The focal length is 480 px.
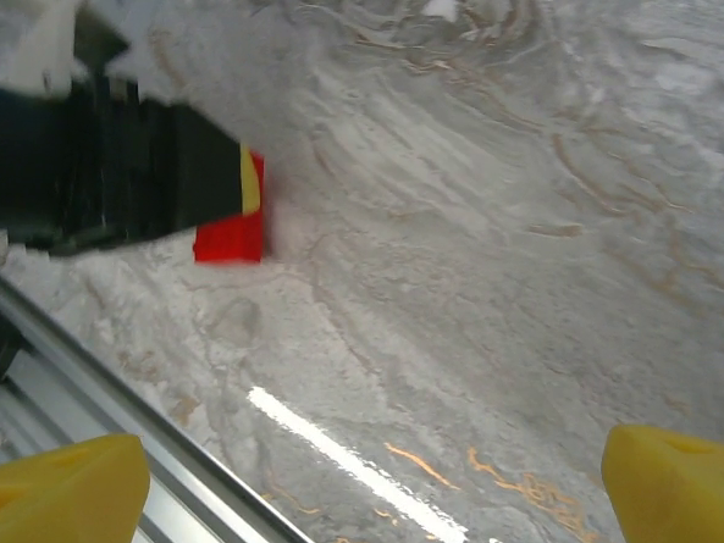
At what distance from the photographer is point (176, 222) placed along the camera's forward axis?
200 millimetres

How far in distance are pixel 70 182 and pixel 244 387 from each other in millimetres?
144

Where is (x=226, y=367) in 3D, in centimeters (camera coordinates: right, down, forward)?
(-7.9, 5.7, 28.0)

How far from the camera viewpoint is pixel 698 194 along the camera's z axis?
0.685 feet

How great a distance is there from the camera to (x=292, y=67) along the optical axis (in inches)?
11.98

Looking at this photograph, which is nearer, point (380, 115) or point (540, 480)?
point (540, 480)

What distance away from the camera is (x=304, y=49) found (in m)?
0.304

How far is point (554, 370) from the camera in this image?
0.217m

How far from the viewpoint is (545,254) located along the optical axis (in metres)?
0.228

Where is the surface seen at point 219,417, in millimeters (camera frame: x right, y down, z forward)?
(-82, 85, 276)

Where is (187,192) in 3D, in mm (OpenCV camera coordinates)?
(-74, -34, 204)

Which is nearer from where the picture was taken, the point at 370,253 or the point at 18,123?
the point at 18,123

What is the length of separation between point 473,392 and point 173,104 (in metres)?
0.188

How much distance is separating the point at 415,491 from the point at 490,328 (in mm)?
86

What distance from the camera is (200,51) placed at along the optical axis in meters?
0.336

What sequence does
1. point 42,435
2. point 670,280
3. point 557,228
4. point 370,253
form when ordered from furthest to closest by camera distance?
point 42,435 > point 370,253 > point 557,228 > point 670,280

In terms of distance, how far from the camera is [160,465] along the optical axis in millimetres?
285

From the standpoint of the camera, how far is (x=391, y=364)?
24.5 cm

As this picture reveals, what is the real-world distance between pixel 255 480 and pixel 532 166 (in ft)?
0.727

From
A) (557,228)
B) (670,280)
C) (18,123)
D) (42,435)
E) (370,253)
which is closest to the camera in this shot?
(18,123)

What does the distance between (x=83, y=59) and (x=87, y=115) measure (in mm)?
52

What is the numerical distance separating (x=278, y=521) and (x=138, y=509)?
181 millimetres

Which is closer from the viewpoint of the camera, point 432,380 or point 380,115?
point 432,380
